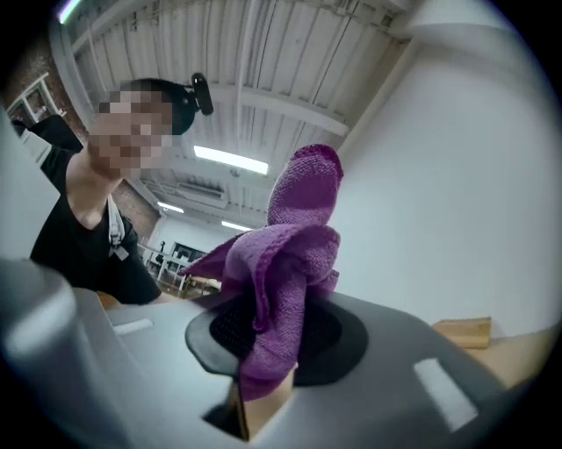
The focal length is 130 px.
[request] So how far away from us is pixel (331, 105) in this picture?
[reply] roughly 1.28 m
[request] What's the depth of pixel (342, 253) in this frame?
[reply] roughly 1.23 m
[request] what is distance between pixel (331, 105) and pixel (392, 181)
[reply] roughly 1.25 m
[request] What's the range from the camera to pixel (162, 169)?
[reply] roughly 2.95 m
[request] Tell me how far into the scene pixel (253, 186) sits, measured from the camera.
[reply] roughly 2.69 m
